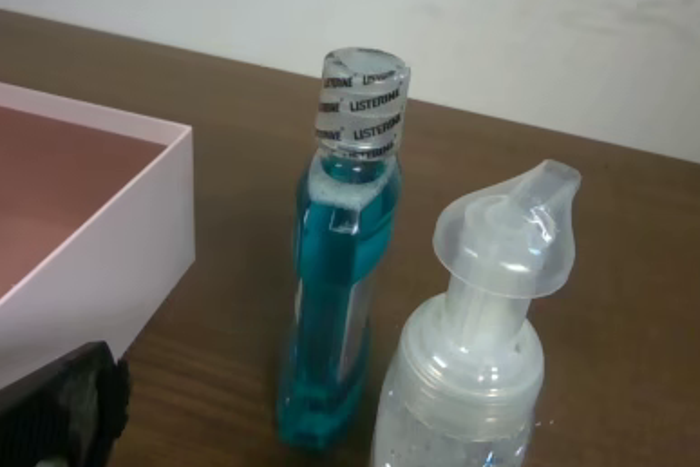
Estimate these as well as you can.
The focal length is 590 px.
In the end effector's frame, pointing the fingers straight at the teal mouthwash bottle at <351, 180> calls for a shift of 18 millimetres left and 23 millimetres down.
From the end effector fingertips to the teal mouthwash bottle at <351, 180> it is 119 millimetres.
